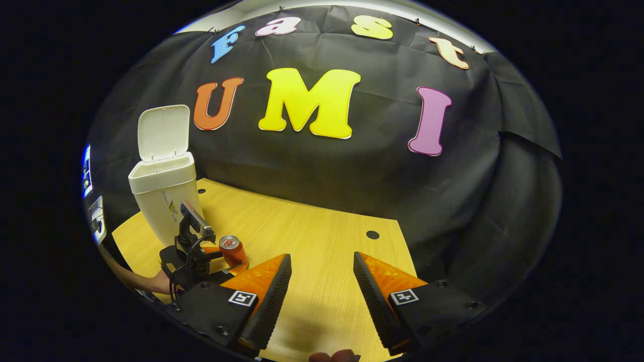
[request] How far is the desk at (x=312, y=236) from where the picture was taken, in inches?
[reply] 20.9 in
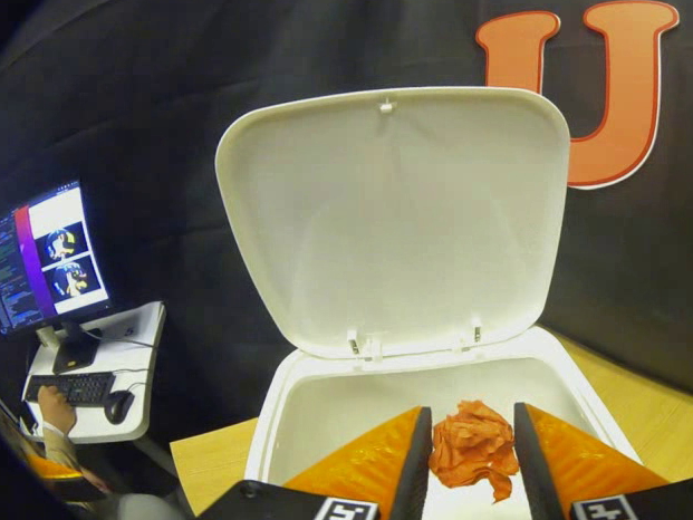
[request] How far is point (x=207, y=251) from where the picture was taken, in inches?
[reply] 38.0 in
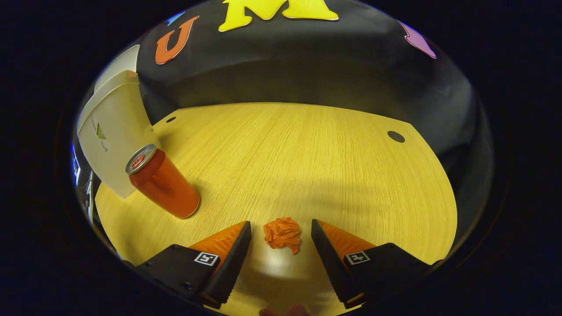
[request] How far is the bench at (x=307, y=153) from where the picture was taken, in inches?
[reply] 9.6 in
